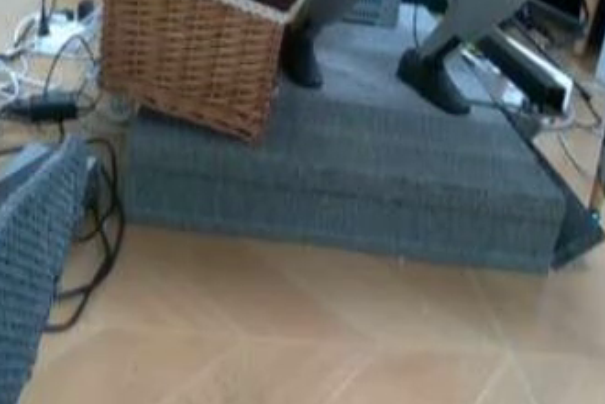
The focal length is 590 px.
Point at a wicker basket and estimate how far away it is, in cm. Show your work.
Pixel: (193, 46)
Edge pixels: (104, 20), (275, 78)
Size in the image = sqrt((275 - 104)^2 + (78 - 20)^2) = 181 px
Real size ≈ 28.6 cm
Depth = focal length * real size / size in the image = 590 * 28.6 / 181 = 93.2 cm
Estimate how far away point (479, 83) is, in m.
1.406
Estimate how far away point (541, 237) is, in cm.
102.6
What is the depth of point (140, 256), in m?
0.934
